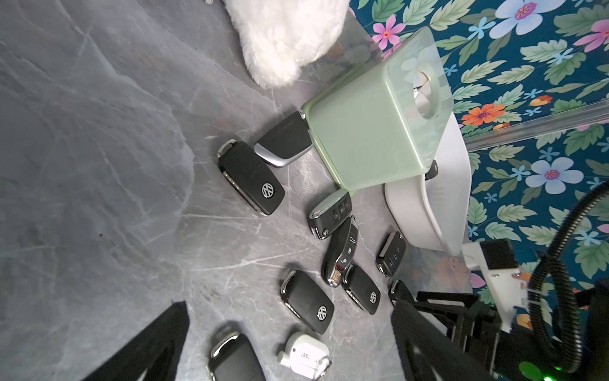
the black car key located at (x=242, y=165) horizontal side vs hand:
Left.
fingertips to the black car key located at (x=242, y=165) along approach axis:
10.7 centimeters.
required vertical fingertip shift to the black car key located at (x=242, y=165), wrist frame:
Up by 2.5 centimeters.
